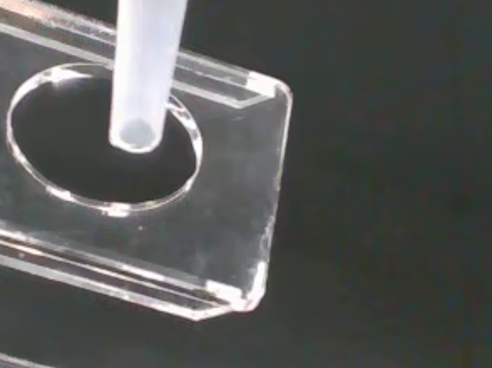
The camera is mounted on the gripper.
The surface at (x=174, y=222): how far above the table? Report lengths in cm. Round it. 19 centimeters
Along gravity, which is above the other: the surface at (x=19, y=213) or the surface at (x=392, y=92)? the surface at (x=19, y=213)
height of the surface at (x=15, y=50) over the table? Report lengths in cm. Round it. 19 centimeters
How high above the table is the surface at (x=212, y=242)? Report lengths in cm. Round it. 19 centimeters
